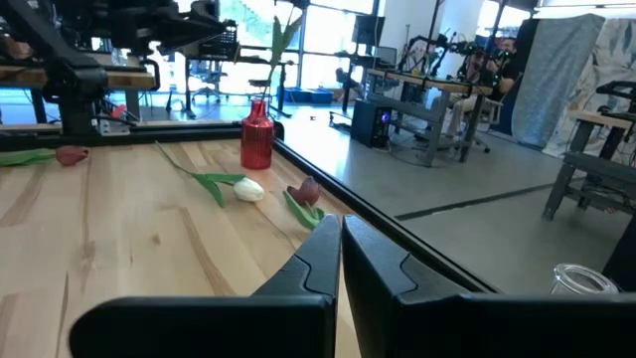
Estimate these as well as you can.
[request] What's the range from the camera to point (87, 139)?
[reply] ~2.0 ft.
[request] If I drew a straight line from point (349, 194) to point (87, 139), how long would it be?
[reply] ~1.7 ft.
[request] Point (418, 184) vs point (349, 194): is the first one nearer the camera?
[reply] No.
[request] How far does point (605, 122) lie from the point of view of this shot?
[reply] ~6.8 ft.
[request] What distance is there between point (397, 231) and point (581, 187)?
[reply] ~9.0 ft.
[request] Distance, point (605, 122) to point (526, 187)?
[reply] ~3.5 ft.
